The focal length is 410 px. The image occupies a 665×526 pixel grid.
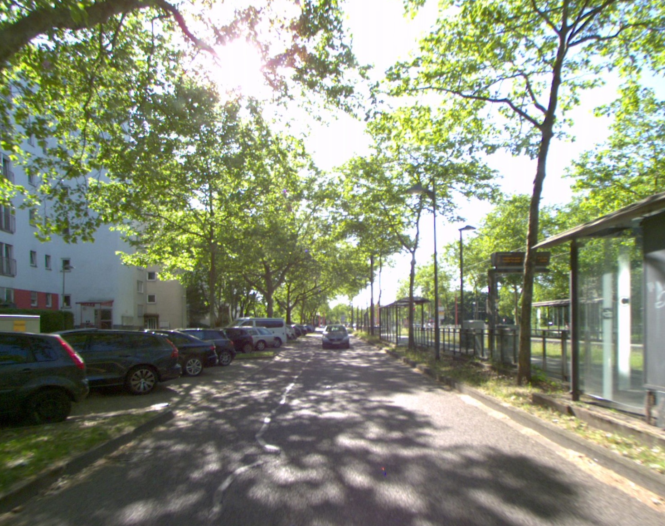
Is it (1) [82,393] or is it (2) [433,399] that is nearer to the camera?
(1) [82,393]

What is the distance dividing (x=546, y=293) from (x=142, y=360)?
70814 mm

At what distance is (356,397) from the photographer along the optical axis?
904 cm

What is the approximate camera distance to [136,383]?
29.4 feet

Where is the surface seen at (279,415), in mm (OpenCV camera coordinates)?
(-1018, 2859, 7405)

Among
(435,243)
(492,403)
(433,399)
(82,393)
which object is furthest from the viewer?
(435,243)

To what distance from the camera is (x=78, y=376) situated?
648 centimetres

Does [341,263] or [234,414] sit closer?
[234,414]

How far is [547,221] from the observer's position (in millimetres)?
32559

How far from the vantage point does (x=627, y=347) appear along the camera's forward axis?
18.8 feet

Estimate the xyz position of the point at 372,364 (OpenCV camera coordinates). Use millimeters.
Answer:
(1569, 4061, 15992)

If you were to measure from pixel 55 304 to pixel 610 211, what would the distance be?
37.7m

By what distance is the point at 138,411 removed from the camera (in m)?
7.81

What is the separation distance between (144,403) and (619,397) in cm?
882

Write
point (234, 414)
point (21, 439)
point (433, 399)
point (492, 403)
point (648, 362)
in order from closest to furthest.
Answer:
1. point (648, 362)
2. point (21, 439)
3. point (492, 403)
4. point (234, 414)
5. point (433, 399)

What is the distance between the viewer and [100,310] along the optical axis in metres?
29.4

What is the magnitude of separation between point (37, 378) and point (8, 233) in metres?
26.2

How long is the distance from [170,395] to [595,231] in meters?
9.15

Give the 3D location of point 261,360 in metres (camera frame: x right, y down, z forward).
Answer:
(-3.33, 4.56, 18.73)

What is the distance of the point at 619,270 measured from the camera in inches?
224

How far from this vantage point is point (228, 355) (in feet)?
50.9

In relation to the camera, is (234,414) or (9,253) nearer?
(234,414)

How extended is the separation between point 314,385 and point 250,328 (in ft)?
46.6
